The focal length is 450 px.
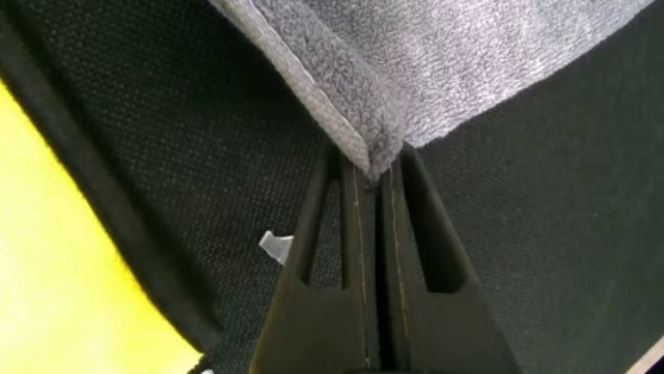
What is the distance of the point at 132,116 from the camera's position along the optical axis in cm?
11.1

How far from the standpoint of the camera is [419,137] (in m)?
0.155

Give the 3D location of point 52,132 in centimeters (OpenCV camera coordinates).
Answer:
(-6.3, -1.2, 9.8)

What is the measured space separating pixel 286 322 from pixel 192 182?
6.0 centimetres

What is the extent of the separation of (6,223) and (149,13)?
5.8cm

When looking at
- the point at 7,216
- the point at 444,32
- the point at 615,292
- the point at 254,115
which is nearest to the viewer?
the point at 7,216

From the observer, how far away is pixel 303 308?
0.259 ft

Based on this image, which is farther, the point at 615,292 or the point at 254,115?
the point at 615,292

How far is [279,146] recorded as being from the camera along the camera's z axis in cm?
13.3

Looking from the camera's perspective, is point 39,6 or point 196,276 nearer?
point 39,6

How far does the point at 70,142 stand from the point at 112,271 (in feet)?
0.105

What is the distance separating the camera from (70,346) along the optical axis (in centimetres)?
10.6

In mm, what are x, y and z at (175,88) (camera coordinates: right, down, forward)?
(-40, -25, 115)

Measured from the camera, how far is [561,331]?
0.229 m

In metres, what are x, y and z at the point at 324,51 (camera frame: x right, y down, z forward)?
(-0.002, -0.036, 0.117)

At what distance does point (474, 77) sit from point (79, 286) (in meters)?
0.139

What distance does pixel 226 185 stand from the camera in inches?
5.01

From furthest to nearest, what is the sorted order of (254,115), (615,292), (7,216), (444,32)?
(615,292), (444,32), (254,115), (7,216)

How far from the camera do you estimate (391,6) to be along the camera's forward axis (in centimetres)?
13.6

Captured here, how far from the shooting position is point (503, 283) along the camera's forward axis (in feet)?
0.651

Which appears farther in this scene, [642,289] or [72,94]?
[642,289]

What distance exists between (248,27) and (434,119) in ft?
0.243

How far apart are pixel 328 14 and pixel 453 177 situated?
78 mm
